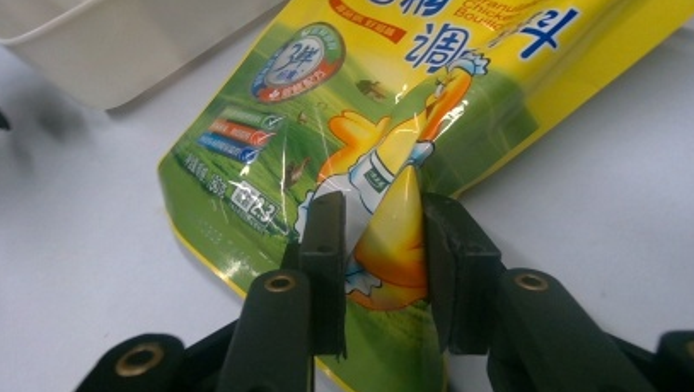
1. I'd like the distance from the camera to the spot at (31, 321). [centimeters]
15.1 centimeters
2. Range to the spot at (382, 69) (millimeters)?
143 millimeters
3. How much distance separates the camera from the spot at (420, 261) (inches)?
3.4 inches
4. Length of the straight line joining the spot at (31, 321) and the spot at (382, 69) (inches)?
6.8 inches
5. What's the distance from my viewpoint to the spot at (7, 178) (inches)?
8.1 inches
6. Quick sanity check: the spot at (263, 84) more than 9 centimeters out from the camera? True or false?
True
